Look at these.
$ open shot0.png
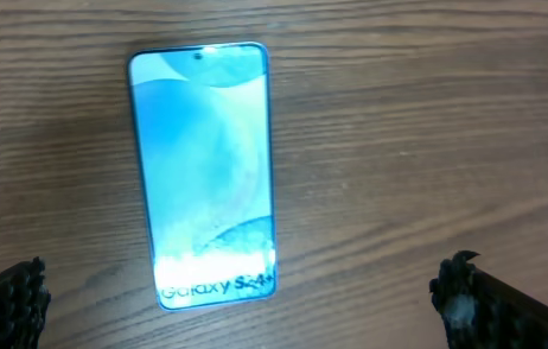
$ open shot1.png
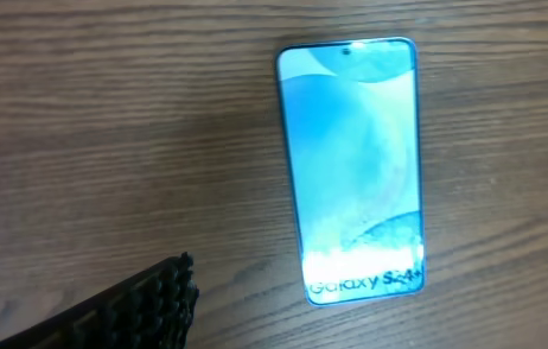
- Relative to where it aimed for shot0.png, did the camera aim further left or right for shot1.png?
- Left.
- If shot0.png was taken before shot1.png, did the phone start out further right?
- No.
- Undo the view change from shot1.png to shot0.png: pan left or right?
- Left.
